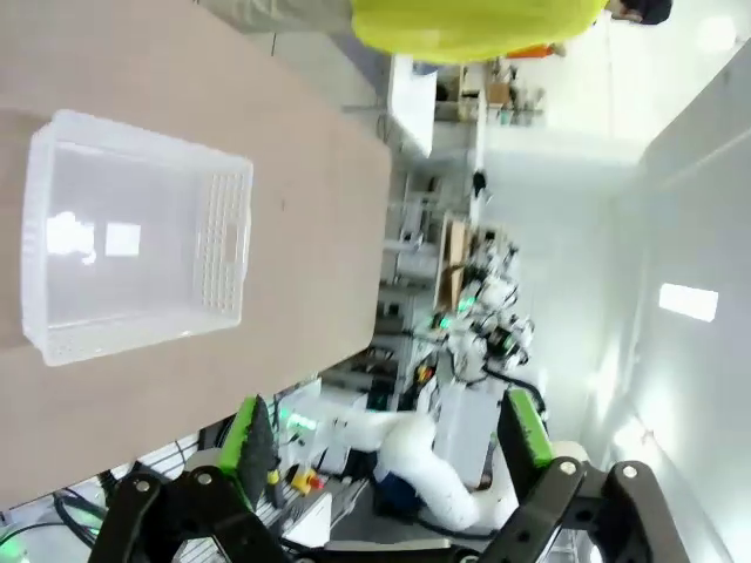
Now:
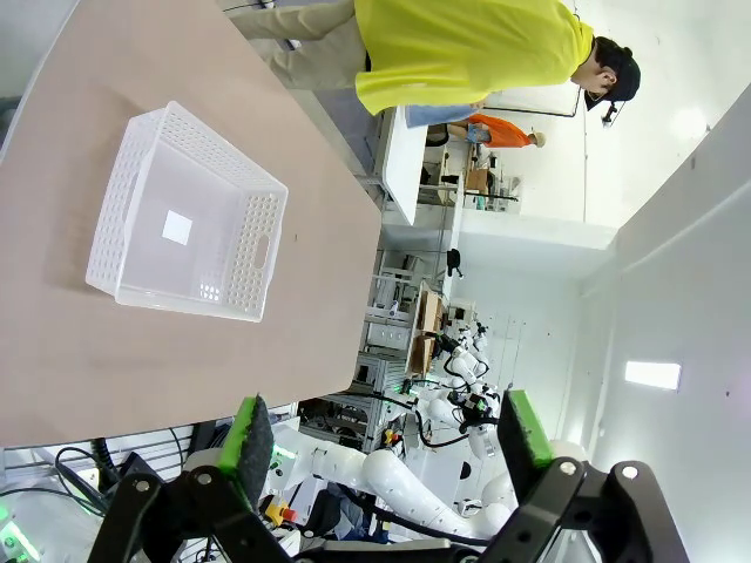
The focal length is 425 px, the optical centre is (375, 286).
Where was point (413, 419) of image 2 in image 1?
[445, 354]
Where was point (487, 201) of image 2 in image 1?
[512, 114]
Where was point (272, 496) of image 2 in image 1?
[297, 466]
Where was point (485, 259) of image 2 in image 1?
[513, 177]
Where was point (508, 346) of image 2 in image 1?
[541, 267]
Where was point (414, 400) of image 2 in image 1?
[445, 337]
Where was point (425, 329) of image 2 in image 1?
[452, 261]
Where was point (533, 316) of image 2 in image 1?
[564, 234]
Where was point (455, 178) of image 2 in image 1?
[476, 93]
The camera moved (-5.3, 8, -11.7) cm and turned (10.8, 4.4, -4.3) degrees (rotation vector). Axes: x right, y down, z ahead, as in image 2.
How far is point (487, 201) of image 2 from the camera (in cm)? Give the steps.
In image 1: (512, 114)
Lens distortion: too large to triangulate
Depth by eye ≈ 455.2 cm
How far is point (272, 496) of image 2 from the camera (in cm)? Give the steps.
In image 1: (297, 466)
Lens distortion: too large to triangulate
Depth by eye ≈ 116.1 cm
